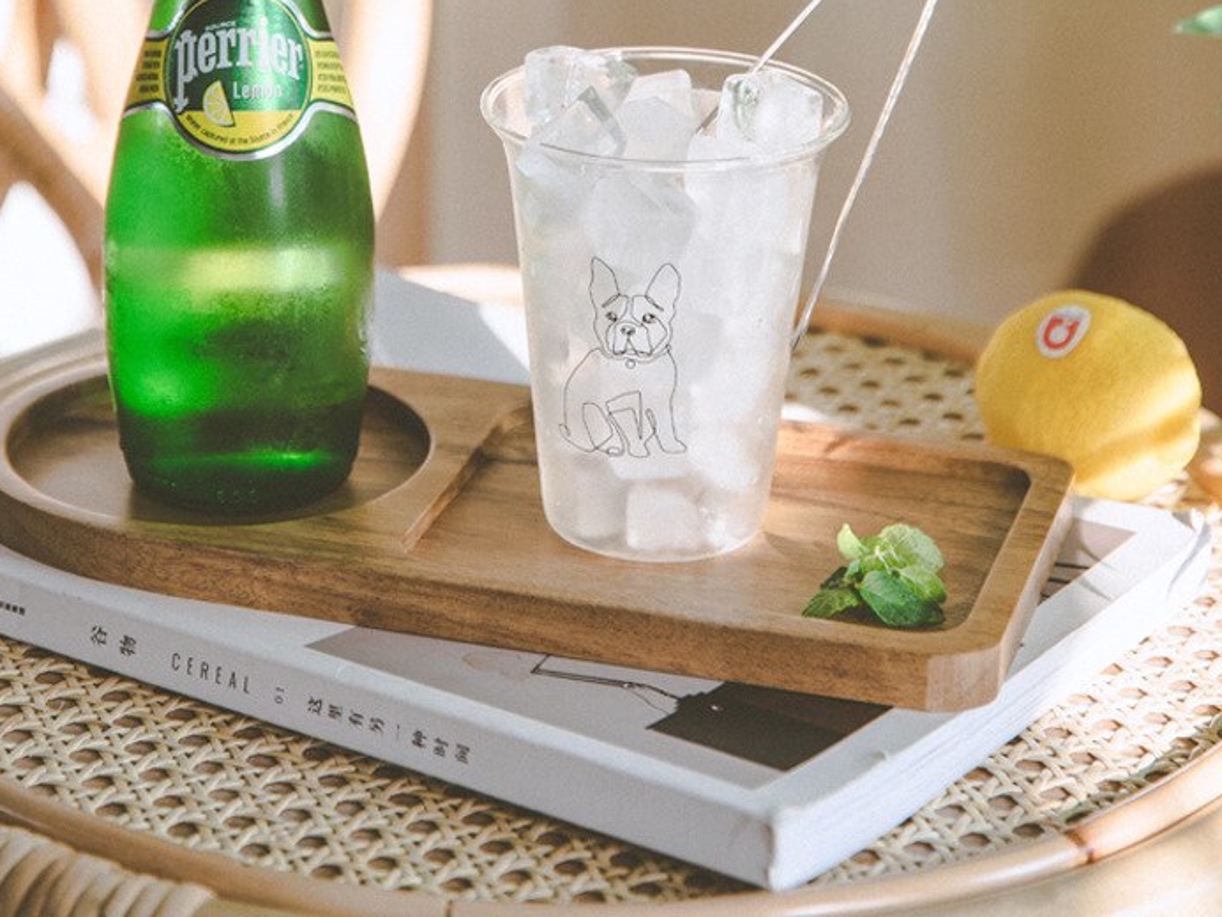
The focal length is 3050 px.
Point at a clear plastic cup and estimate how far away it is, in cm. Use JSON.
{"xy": [659, 306], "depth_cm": 79.3}
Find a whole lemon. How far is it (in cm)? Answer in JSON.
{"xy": [1092, 391], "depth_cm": 91.4}
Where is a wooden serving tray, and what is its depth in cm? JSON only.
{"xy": [521, 575], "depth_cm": 81.2}
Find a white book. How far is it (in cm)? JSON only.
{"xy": [569, 714], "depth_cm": 76.9}
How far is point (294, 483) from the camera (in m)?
0.856
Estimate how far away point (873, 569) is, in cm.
78.9
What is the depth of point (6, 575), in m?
0.844
